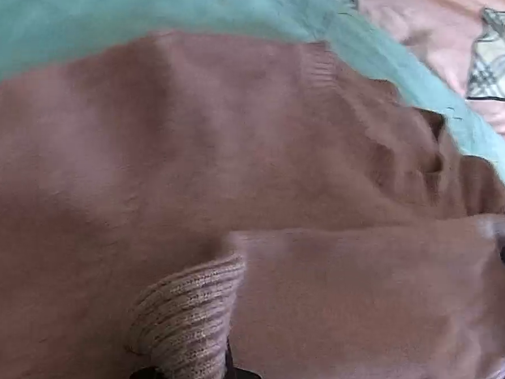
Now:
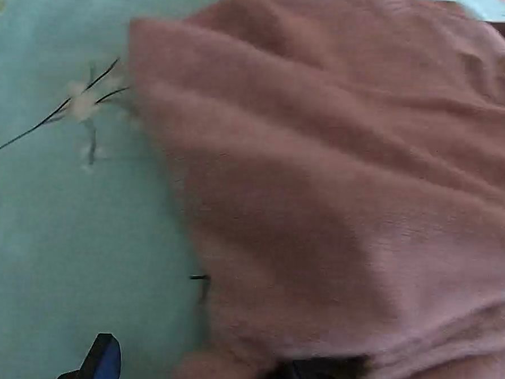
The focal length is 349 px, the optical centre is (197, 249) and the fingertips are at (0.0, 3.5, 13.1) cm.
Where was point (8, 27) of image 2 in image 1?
out of view
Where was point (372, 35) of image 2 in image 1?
[275, 103]
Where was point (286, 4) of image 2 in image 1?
[192, 55]
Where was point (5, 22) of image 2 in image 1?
out of view
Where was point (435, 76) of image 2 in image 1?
[331, 158]
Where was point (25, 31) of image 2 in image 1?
out of view
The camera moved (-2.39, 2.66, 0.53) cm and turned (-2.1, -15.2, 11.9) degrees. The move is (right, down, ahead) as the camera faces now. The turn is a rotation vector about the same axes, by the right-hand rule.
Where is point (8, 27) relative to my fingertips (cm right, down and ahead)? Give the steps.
Same point in image 1: out of view, so can't triangulate
Estimated depth ≈ 19.2 cm
Right of the camera ≈ -14.0 cm
Down from the camera ≈ -16.5 cm
Offset = (right, down, depth) − fingertips = (-14.0, -16.5, 19.2) − (0.0, 3.5, 13.1) = (-14.0, -20.0, 6.1) cm
Between the fingers? no
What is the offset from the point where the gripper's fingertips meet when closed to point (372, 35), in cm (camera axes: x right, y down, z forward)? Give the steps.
Same point in image 1: (275, 103)
Lens distortion: too large to triangulate
Estimated depth ≈ 17.0 cm
Right of the camera ≈ 11.1 cm
Down from the camera ≈ -13.5 cm
Offset = (right, down, depth) − fingertips = (11.1, -13.5, 17.0) − (0.0, 3.5, 13.1) = (11.1, -17.0, 3.9) cm
Between the fingers? no
